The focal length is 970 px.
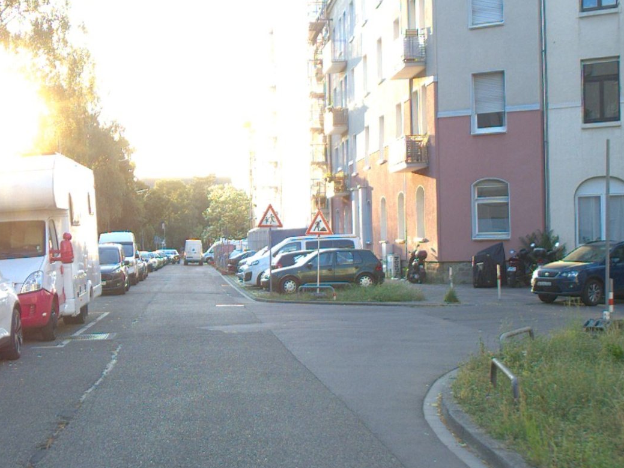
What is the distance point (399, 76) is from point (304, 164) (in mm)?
24874

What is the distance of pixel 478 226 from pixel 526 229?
1.75m

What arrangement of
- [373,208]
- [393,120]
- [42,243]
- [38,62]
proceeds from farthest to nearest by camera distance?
[373,208], [393,120], [38,62], [42,243]

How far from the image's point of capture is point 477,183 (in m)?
34.7

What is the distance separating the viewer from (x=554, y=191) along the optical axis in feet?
109

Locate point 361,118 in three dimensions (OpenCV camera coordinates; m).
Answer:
(2.49, -5.64, 50.35)

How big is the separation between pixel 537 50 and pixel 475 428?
1086 inches

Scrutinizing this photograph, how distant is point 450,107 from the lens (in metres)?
35.0

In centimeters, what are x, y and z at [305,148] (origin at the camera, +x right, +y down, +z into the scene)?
(-42, -517, 6217)

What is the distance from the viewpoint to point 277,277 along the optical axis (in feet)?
104

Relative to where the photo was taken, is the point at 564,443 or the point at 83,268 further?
the point at 83,268

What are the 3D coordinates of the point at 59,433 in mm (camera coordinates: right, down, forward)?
(-2200, 1660, 8289)

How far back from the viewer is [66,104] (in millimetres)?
30364

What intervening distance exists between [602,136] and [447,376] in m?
23.0

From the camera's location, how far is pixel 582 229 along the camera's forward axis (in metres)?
33.3

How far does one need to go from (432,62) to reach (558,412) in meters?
28.0

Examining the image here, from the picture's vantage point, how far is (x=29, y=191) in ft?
52.8

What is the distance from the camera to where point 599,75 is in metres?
37.0

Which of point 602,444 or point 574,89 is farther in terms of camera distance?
point 574,89

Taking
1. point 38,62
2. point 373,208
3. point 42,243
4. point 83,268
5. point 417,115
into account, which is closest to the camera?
point 42,243

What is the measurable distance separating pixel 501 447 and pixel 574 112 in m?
27.7

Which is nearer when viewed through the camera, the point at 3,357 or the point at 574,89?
the point at 3,357

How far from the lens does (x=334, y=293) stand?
27.7 metres
